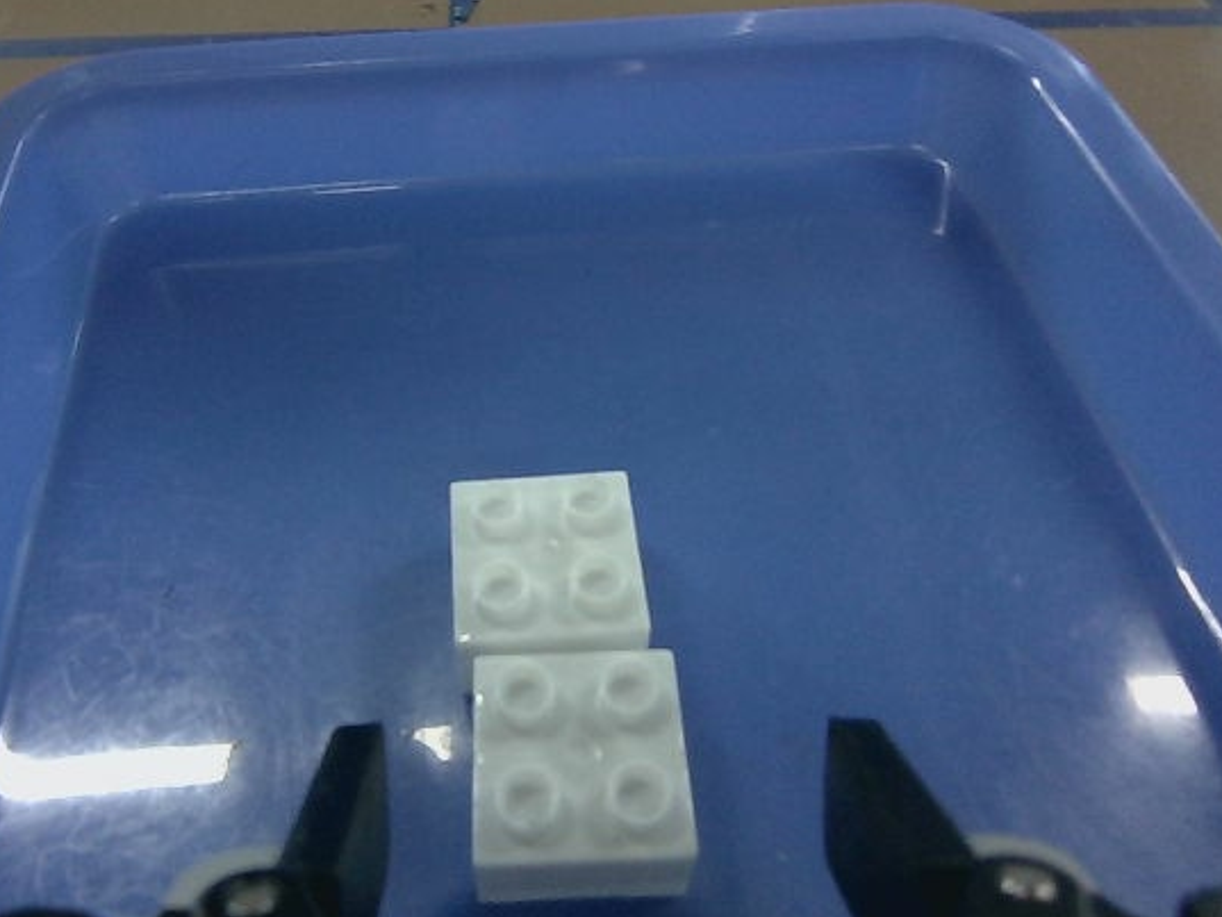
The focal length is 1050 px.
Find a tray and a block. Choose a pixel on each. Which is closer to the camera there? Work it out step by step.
Tray: at (852, 276), depth ≈ 25.1 cm
Block: at (579, 788), depth ≈ 15.7 cm
Compare the depths: 15.7 < 25.1
Closer to the camera: block
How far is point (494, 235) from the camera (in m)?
0.263
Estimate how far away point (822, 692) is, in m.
0.184
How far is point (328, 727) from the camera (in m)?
0.182
